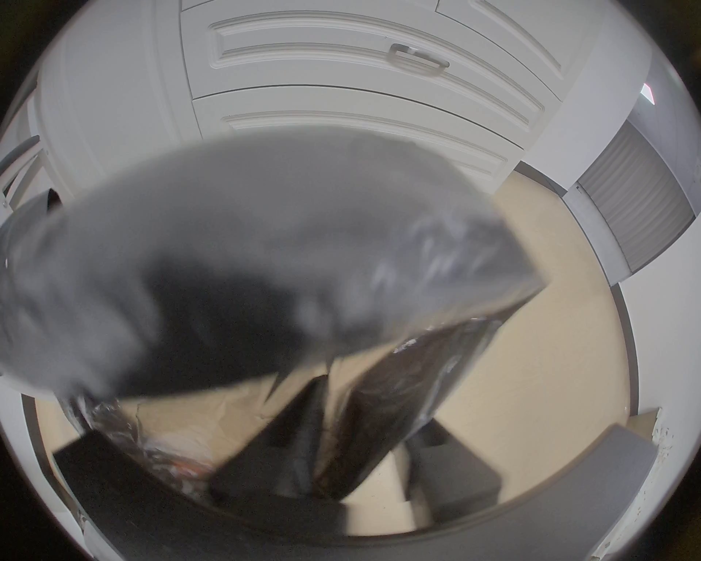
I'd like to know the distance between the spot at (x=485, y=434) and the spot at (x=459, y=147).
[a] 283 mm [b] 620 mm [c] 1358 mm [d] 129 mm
[b] 620 mm
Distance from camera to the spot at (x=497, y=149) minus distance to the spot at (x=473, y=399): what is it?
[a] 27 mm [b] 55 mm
[b] 55 mm
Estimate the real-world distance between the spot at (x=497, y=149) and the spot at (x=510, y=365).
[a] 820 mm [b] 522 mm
[b] 522 mm
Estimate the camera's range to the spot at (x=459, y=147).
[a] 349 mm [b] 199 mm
[a] 349 mm
